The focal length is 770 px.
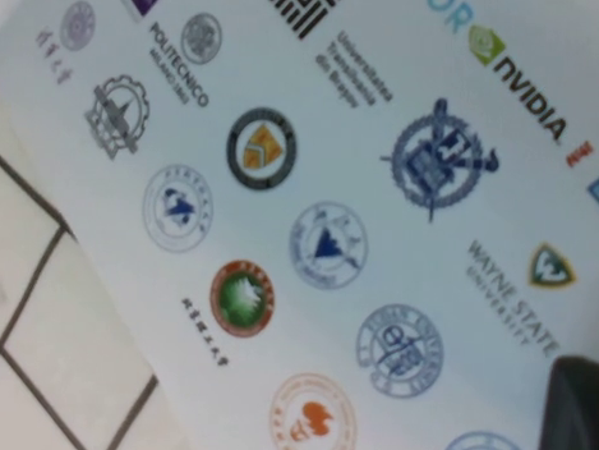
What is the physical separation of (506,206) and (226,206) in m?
0.06

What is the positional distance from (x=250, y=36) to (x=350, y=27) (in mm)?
24

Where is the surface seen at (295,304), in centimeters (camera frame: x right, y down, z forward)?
(-0.1, 1.6, 15.8)

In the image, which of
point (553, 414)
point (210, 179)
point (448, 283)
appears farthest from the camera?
point (210, 179)

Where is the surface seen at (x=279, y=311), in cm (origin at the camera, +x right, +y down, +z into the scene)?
(-0.4, 1.8, 16.0)

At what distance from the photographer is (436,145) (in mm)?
143

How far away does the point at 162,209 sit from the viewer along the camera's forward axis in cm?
17.7

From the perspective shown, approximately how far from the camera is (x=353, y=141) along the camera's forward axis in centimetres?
15.2

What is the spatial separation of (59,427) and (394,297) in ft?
0.33

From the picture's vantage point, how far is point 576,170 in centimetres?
13.1

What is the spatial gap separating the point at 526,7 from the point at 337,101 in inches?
1.55

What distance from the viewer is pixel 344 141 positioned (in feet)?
0.50

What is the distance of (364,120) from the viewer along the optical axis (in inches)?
5.95

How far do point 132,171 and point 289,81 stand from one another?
4.7cm

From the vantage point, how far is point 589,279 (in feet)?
0.42

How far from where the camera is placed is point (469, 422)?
0.454 ft

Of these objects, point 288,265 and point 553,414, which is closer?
point 553,414

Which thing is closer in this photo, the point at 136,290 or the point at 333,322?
the point at 333,322

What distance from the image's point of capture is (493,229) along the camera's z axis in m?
0.14

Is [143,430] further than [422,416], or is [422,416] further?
[143,430]

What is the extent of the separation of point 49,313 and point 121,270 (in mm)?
31

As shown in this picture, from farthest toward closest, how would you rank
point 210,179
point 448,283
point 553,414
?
point 210,179, point 448,283, point 553,414

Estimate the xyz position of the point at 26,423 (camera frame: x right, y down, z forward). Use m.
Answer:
(-0.072, 0.052, 0.205)
